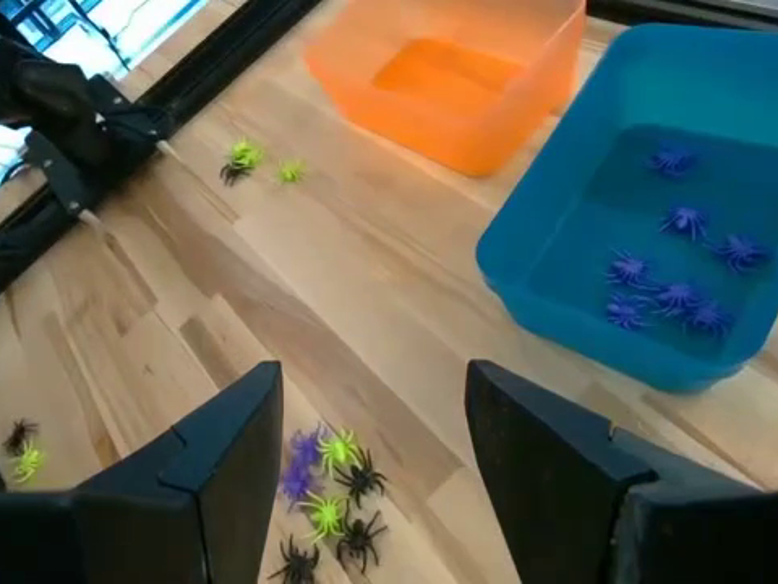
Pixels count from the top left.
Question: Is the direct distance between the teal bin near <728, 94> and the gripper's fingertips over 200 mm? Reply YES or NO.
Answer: YES

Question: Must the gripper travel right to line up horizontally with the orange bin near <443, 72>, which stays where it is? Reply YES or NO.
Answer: YES

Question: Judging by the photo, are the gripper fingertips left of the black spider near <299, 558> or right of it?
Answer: right

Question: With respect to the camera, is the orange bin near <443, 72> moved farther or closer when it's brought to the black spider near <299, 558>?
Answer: closer

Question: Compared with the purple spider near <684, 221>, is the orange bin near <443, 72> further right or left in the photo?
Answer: left

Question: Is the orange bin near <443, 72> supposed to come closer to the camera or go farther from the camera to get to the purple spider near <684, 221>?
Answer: closer

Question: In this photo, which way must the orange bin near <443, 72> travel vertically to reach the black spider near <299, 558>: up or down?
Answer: down

